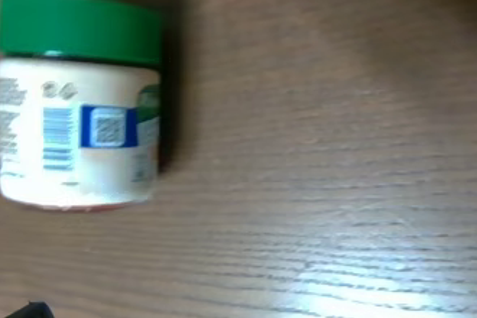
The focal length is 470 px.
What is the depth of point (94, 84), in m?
0.18
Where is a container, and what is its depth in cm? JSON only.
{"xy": [78, 93], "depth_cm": 17.9}
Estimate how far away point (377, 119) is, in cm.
19.8
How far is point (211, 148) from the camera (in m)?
0.23
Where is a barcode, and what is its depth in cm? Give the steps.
Location: (57, 116)
Edge pixels: (57, 109), (57, 169)
Apparent span = 169 - 109 = 60 px
Physical span: about 2.3 cm
Distance from the camera = focal length * physical span / apparent span = 470 * 2.3 / 60 = 18.0 cm
